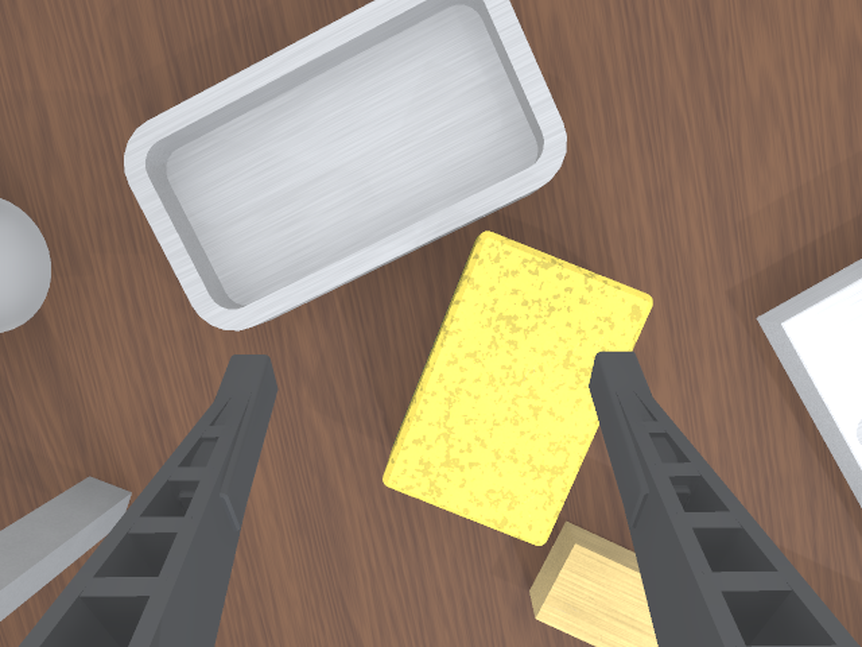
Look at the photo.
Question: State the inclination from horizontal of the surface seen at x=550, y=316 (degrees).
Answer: 0

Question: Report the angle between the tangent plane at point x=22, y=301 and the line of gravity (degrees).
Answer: 6

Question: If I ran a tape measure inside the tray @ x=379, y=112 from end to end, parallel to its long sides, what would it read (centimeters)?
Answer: 11.8

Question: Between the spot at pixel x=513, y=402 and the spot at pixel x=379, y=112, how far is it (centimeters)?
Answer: 10.5

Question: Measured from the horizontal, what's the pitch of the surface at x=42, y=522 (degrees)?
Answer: 90

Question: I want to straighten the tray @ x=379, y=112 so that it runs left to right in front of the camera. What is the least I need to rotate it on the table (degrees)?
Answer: 26

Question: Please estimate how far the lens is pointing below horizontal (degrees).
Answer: 83

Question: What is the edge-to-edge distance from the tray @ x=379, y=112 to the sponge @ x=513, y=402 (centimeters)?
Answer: 0.5

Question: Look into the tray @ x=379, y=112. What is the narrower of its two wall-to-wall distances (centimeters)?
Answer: 5.9

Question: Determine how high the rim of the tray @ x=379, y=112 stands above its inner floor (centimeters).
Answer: 1.3

